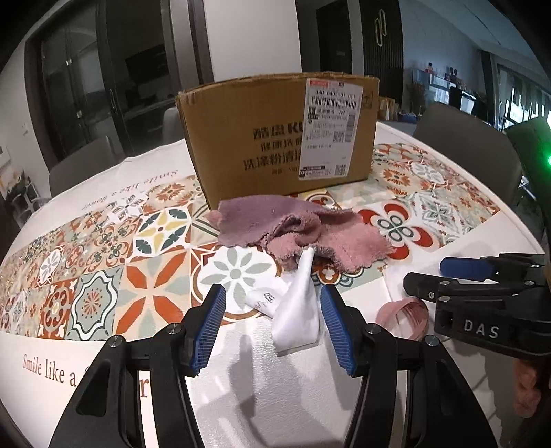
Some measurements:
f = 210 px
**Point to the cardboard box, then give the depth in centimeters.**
(279, 134), 20.7 centimeters

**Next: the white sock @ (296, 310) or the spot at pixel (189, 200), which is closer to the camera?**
The white sock @ (296, 310)

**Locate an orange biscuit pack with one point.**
No orange biscuit pack visible

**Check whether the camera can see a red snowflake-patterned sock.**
No

